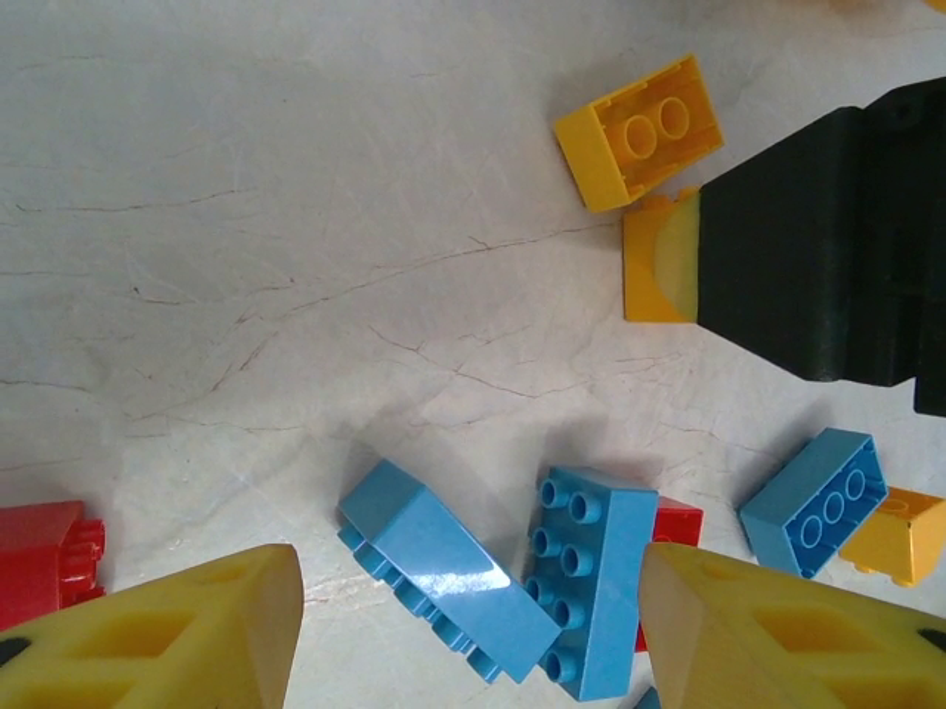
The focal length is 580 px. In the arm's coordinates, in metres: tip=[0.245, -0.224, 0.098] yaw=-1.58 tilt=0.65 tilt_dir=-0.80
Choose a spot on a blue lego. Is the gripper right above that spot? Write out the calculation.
Blue lego: at (405, 538)
Going straight down, the gripper lands at: (330, 478)
Offset right in the image ≈ 0.010 m
Offset up in the image ≈ -0.010 m
Image right, in the arm's axes = (cos(yaw), sin(yaw)) = (cos(-1.58), sin(-1.58)) = (-0.009, -1.000)
Image up, in the arm's axes = (-sin(yaw), cos(yaw)) = (1.000, -0.009)
Move = offset right × image right + offset up × image up = 0.010 × (-0.009, -1.000) + (-0.010) × (1.000, -0.009) = (-0.010, -0.010) m
New position = tip + move = (0.245, -0.224) + (-0.010, -0.010) = (0.235, -0.234) m
Length of the move = √((-0.010)² + (-0.010)²) = 0.014 m
Lined up (within 0.02 m)? 0.014 < 0.02, so yes
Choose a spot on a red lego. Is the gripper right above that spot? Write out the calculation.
Red lego: at (50, 547)
Going straight down, the gripper lands at: (330, 478)
Offset right in the image ≈ -0.062 m
Offset up in the image ≈ -0.001 m
Image right, in the arm's axes = (cos(yaw), sin(yaw)) = (cos(-1.58), sin(-1.58)) = (-0.009, -1.000)
Image up, in the arm's axes = (-sin(yaw), cos(yaw)) = (1.000, -0.009)
Move = offset right × image right + offset up × image up = -0.062 × (-0.009, -1.000) + (-0.001) × (1.000, -0.009) = (0.000, 0.062) m
New position = tip + move = (0.245, -0.224) + (0.000, 0.062) = (0.245, -0.162) m
Length of the move = √(0.000² + 0.062²) = 0.062 m
Lined up (within 0.02 m)? 0.062 ≥ 0.02, so no
